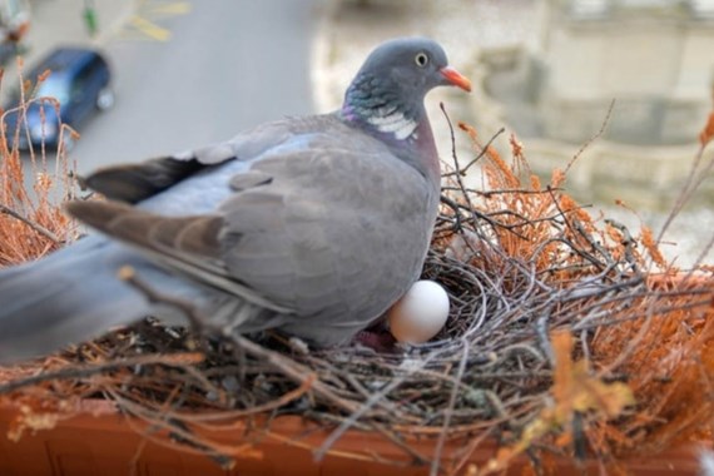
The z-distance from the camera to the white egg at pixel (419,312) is 0.651 metres.
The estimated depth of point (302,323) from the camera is 0.591 metres.
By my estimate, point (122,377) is 0.571 metres from the camera.
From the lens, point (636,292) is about 0.612 metres away.
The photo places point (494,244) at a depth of 0.702 metres.
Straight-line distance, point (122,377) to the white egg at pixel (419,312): 0.164 metres.
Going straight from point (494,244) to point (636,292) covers 0.111 metres.
